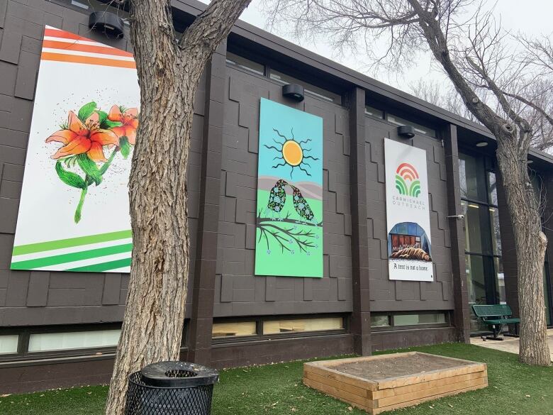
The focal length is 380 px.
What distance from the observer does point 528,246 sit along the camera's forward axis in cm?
695

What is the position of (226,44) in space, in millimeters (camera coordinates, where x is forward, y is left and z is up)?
(6730, 875, 2855)

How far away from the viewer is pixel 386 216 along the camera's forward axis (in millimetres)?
8461

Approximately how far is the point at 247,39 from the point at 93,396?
5.89 metres

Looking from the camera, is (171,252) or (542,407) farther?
(542,407)

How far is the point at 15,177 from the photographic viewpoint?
4.66 metres

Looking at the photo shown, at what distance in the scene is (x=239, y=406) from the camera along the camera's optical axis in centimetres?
415

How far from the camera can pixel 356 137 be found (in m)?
8.11

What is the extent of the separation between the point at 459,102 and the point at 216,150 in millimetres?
18671

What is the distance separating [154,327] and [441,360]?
4.48 meters

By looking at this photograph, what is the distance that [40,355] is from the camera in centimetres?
456

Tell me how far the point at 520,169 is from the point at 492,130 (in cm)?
90

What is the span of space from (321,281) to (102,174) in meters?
4.19

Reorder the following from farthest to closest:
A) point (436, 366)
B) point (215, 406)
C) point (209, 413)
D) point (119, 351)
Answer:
point (436, 366), point (215, 406), point (119, 351), point (209, 413)

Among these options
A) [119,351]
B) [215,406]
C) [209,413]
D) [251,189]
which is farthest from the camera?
[251,189]

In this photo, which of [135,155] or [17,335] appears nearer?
[135,155]

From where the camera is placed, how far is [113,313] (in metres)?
5.06

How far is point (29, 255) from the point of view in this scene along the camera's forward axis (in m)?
4.58

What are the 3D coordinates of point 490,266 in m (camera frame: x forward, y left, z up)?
(11.23, -6.24, -1.72)

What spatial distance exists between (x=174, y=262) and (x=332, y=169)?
5358 millimetres

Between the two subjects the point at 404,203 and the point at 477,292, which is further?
the point at 477,292

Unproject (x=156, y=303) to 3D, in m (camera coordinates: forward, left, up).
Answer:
(2.85, 0.89, -0.71)

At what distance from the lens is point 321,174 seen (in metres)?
7.56
